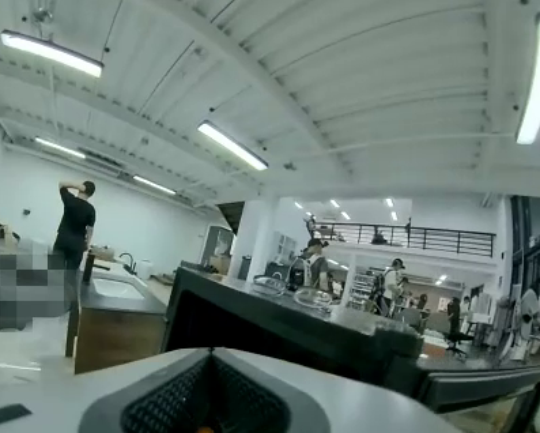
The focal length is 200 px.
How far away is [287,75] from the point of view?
6.672 ft

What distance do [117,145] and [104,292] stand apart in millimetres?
4363

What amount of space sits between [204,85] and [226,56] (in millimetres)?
746

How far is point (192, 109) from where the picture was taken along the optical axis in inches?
106.91

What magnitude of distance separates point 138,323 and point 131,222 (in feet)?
15.58

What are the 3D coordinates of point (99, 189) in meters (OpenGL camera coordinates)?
(-4.270, 0.832, -4.159)

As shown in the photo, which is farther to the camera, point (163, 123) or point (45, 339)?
point (163, 123)

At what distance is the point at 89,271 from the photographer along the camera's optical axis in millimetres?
926

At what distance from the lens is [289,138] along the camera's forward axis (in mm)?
3099

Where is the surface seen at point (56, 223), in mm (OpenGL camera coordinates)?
(-5466, 0, -3574)

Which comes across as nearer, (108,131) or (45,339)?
(45,339)

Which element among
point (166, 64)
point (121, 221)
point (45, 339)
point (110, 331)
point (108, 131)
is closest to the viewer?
point (110, 331)

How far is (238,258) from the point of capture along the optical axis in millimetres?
4740

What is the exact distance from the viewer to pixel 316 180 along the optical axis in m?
4.14

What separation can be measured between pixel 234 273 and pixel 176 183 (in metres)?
2.80

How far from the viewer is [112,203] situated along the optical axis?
169.99 inches

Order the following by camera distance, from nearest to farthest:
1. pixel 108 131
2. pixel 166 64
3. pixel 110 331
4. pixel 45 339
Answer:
pixel 110 331, pixel 45 339, pixel 166 64, pixel 108 131

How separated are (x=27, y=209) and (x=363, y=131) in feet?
23.73

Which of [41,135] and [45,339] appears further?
[41,135]

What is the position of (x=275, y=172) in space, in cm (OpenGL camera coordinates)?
(12.1, 88.5, -419.8)

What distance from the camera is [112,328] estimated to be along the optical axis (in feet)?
2.32

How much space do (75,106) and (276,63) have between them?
11.380 feet

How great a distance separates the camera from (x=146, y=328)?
2.816ft
